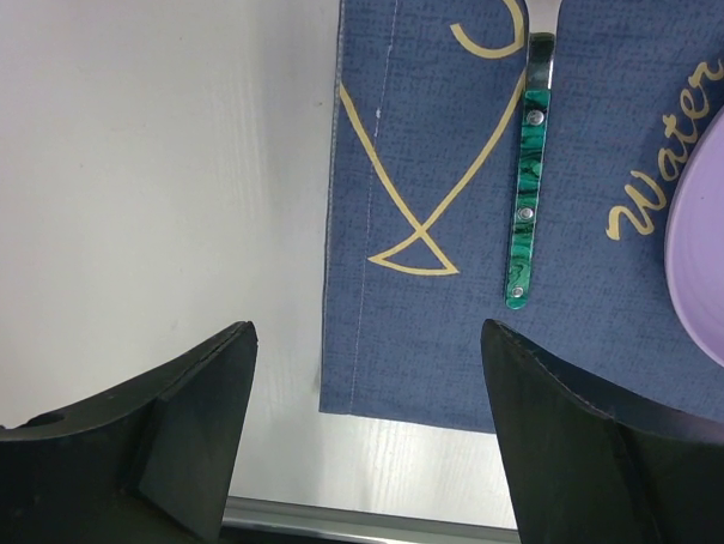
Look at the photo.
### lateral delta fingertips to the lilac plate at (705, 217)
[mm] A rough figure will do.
right: 158 mm

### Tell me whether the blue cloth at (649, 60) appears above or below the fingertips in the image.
above

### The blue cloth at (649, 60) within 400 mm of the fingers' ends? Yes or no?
yes

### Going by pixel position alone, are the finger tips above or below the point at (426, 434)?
above

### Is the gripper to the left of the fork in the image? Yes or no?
yes

